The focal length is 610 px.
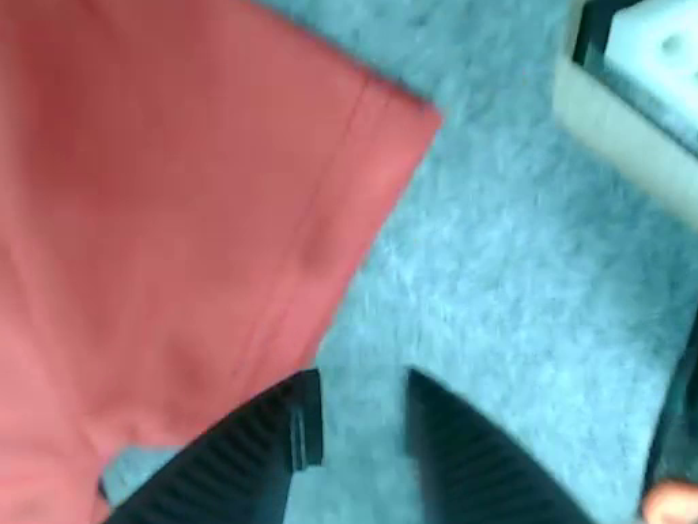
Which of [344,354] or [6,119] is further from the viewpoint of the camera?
[344,354]

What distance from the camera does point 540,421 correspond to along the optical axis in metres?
0.188

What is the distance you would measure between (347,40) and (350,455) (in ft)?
0.403

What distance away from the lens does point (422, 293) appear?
0.170 m

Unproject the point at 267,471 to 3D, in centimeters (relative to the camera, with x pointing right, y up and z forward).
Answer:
(-1.3, -3.5, 10.0)

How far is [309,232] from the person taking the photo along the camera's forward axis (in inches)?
6.36

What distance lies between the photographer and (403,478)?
0.197 m

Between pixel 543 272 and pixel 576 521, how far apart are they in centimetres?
9.2

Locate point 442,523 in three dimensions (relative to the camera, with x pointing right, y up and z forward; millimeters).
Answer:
(13, -37, 86)

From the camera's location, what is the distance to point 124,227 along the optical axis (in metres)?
0.160

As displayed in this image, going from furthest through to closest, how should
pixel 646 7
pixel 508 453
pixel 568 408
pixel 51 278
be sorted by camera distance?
pixel 568 408 → pixel 51 278 → pixel 646 7 → pixel 508 453

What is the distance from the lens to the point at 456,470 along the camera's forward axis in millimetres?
98

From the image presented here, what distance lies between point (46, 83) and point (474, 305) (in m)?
0.121

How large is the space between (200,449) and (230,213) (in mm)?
71

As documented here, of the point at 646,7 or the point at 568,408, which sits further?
the point at 568,408

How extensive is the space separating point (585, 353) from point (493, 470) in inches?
3.69

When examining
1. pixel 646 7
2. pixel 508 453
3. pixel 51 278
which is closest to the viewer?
pixel 508 453

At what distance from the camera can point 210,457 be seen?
102mm

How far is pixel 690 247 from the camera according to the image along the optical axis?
6.52 inches

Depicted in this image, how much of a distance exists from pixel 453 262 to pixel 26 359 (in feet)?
0.405

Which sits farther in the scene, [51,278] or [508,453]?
[51,278]

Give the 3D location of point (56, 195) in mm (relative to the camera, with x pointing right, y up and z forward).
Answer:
(-73, 17, 156)

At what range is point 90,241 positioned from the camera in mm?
162
